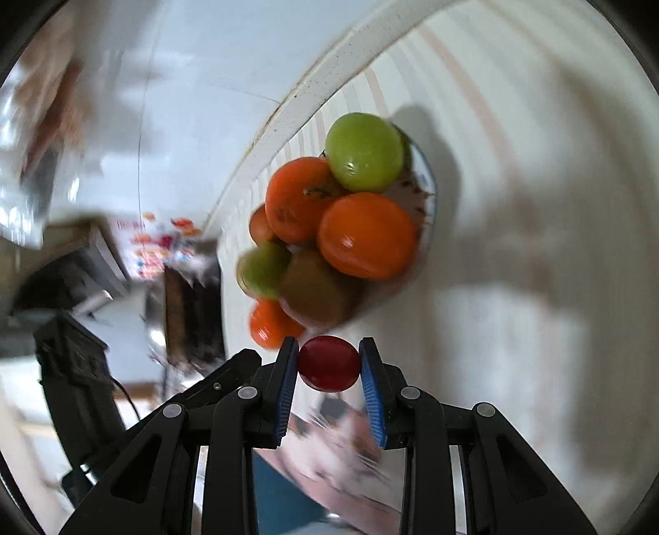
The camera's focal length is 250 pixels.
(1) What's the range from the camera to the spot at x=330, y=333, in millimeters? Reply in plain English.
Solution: From where the picture was taken, the spot at x=330, y=333 is about 259 millimetres away.
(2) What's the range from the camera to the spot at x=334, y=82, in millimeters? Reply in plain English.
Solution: From where the picture was taken, the spot at x=334, y=82 is about 247 millimetres away.
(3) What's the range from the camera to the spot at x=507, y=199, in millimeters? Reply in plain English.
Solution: From where the picture was taken, the spot at x=507, y=199 is about 123 millimetres away.
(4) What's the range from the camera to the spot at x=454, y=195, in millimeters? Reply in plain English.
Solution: From where the picture was taken, the spot at x=454, y=195 is about 154 millimetres away.
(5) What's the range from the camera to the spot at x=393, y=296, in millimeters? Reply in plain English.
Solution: From where the picture was taken, the spot at x=393, y=296 is about 198 millimetres away.
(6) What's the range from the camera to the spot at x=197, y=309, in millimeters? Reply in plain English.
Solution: From where the picture was taken, the spot at x=197, y=309 is about 613 millimetres away.
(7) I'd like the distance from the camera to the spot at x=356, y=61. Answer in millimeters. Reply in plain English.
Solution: The spot at x=356, y=61 has a depth from the camera of 213 millimetres.
